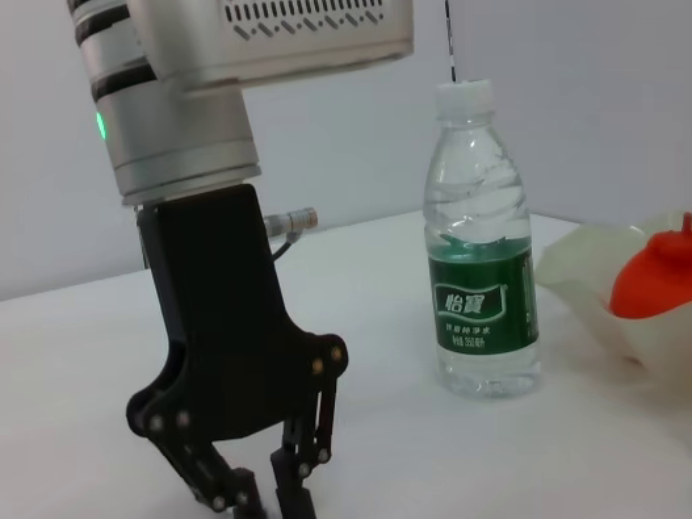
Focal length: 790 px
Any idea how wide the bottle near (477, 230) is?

5.6 cm

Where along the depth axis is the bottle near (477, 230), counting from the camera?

42.9 cm

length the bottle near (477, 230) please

17.5 cm

